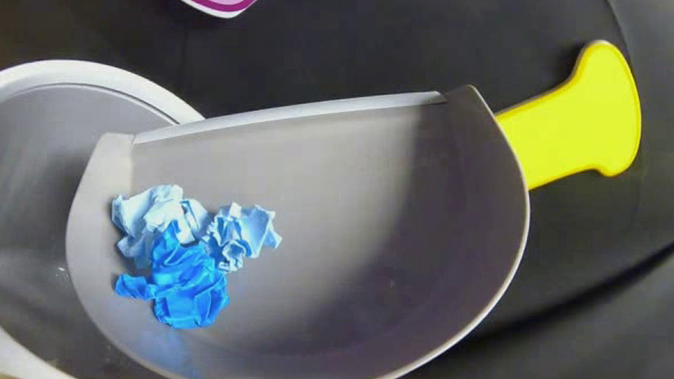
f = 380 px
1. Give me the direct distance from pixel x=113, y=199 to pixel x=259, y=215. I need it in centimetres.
7.8 cm.
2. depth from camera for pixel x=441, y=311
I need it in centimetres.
14.2 cm.
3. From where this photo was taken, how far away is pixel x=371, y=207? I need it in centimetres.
17.4 cm.
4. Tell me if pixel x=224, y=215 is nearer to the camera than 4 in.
No.
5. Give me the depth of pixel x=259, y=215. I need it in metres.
0.170 m.
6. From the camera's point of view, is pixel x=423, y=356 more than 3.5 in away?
Yes.
